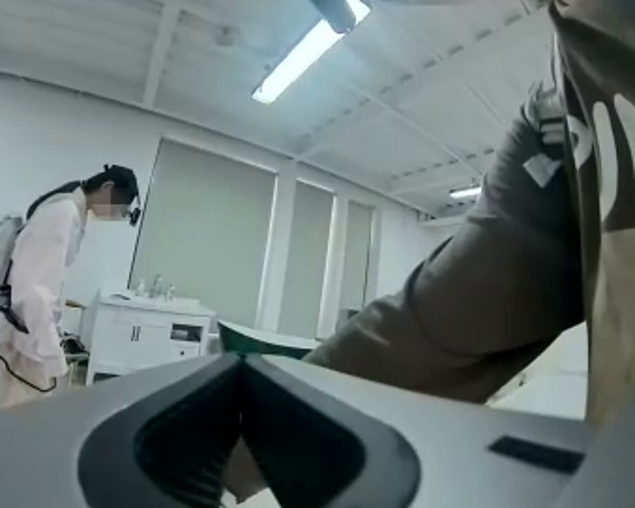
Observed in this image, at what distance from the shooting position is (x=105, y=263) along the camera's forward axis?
2.309m

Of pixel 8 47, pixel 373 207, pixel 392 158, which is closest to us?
pixel 8 47

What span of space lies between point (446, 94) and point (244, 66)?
184.7 centimetres

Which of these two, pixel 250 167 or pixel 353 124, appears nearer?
pixel 353 124

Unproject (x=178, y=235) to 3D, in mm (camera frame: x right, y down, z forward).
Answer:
(-1505, -187, 2835)

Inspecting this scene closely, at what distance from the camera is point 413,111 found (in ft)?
8.734

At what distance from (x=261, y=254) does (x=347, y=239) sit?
1.466m

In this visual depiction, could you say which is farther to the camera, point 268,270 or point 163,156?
point 268,270

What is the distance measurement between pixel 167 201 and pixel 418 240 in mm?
4391

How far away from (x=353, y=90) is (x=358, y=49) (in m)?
0.518

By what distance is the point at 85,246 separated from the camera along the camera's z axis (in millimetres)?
2162

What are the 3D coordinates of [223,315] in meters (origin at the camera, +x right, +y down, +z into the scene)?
(-1.074, 0.755, 3.200)

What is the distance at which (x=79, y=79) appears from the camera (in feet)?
5.999

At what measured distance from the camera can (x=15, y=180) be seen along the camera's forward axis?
5.438 feet

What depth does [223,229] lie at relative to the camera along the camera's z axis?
3178 millimetres

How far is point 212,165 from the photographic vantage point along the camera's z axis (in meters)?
3.073

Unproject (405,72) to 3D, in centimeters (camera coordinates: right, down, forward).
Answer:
(81.3, -147.7, 214.4)

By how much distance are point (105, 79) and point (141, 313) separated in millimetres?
2430

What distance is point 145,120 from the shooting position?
2507 mm

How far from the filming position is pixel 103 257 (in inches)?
90.30

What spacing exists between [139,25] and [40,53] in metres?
1.261

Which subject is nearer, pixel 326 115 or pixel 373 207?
pixel 326 115

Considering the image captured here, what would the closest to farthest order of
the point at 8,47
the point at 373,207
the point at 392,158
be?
the point at 8,47
the point at 392,158
the point at 373,207
